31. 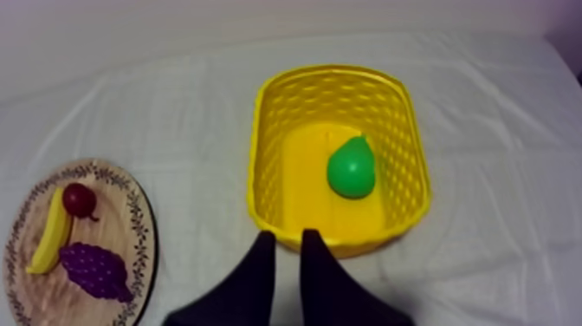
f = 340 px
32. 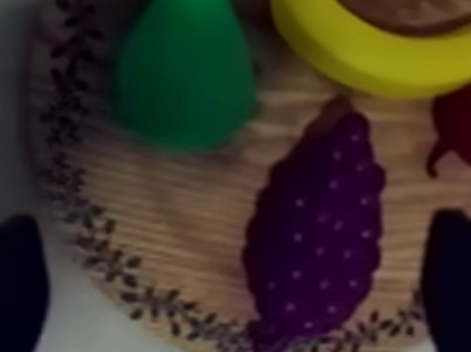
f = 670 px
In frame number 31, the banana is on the left.
